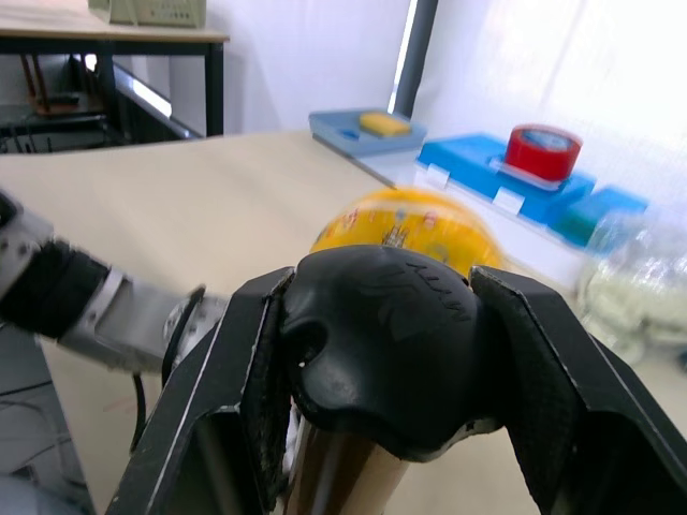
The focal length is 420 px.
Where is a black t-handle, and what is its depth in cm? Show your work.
Location: (380, 327)
Edge pixels: (286, 361), (500, 346)
Apparent size = √((500 − 286)² + (361 − 346)²) = 215 px
Actual size ≈ 3.8 cm
Depth = focal length × actual size ÷ apparent size = 420 × 3.8 ÷ 215 = 7.4 cm
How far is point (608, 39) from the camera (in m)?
0.699
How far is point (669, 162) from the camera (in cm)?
67.2
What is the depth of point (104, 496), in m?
0.274
